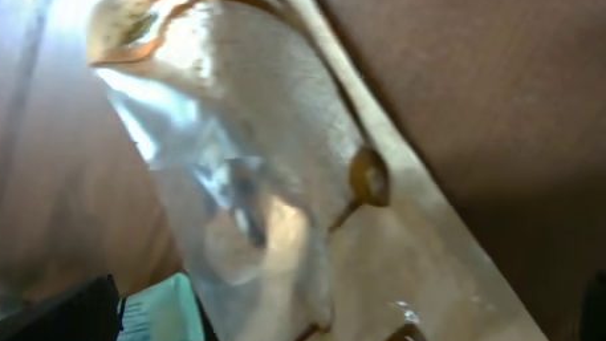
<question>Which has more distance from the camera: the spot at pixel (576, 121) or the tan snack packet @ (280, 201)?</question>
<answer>spot at pixel (576, 121)</answer>
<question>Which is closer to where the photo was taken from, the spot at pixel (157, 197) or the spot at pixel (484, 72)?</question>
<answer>spot at pixel (484, 72)</answer>
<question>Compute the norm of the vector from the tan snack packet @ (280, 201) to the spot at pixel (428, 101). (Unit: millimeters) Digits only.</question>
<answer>71</answer>
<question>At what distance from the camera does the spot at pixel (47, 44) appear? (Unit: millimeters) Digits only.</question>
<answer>174</answer>
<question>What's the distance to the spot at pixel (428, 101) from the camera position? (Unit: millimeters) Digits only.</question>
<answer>156</answer>
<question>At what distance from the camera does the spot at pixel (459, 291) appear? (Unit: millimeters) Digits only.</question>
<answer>178</answer>
